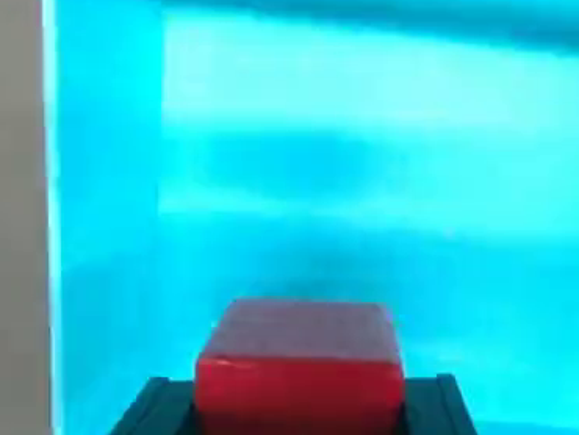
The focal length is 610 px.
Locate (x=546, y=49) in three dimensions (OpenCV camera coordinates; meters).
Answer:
(0.123, -0.080, 0.278)

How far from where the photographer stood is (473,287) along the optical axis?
0.318m

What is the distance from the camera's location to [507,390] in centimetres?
33.6

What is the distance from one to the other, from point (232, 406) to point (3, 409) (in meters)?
0.290

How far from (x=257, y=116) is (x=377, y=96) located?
6.0cm

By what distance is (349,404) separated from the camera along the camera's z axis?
4.89 inches

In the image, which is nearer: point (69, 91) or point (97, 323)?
point (69, 91)

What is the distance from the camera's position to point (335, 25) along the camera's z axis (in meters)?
0.283

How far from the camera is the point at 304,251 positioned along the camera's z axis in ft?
1.047

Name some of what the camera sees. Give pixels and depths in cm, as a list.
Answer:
- cyan box (102,138): 24.3 cm
- red block (299,417): 12.6 cm

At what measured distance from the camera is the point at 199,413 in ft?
0.420

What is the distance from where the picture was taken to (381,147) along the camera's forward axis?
0.981 ft

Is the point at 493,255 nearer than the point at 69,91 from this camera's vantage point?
No

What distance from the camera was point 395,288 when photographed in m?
0.322

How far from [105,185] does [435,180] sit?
156mm

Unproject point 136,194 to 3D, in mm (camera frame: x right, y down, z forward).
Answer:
(-70, -11, 286)

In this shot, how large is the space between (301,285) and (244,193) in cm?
5.8
